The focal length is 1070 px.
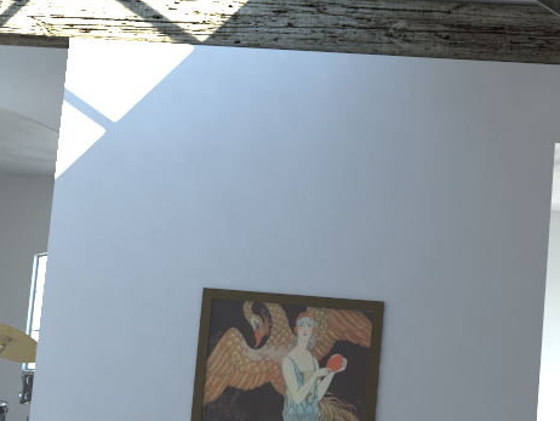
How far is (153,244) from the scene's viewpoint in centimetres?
444

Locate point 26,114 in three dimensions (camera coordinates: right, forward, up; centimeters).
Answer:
(-137, 597, 52)

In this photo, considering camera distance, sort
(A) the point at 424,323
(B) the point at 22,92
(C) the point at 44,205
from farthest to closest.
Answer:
(C) the point at 44,205 → (B) the point at 22,92 → (A) the point at 424,323

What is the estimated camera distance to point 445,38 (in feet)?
14.4

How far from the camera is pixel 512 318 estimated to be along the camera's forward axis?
13.7ft

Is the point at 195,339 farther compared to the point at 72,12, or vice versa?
the point at 72,12

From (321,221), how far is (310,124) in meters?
0.40

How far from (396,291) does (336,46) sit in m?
1.04

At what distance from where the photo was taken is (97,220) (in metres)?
4.49

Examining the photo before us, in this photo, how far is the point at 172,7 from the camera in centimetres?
459

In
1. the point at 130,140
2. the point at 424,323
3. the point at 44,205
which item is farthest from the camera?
the point at 44,205

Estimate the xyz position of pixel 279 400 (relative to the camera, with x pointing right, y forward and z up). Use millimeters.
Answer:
(-2, 4265, -759)

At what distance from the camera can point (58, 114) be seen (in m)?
5.94

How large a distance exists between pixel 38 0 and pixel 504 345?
2.43m

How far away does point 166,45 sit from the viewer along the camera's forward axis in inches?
179

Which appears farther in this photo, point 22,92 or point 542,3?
point 22,92

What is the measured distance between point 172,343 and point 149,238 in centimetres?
44

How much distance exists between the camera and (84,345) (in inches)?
174

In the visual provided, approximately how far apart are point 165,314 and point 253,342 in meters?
0.38

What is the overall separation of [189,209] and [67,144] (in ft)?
1.94

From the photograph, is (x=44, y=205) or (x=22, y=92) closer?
(x=22, y=92)

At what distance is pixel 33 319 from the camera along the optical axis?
11300mm

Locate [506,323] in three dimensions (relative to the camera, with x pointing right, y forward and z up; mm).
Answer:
(890, 4176, -444)
